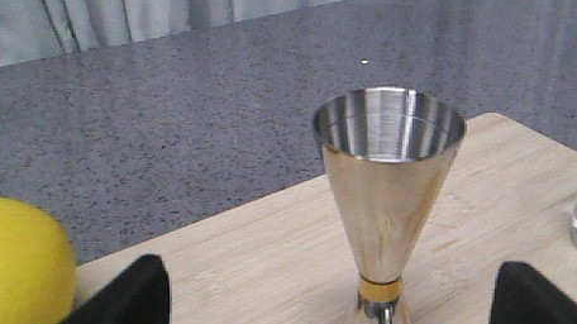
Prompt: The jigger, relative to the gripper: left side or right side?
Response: right

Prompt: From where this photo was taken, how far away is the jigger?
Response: about 20.3 cm

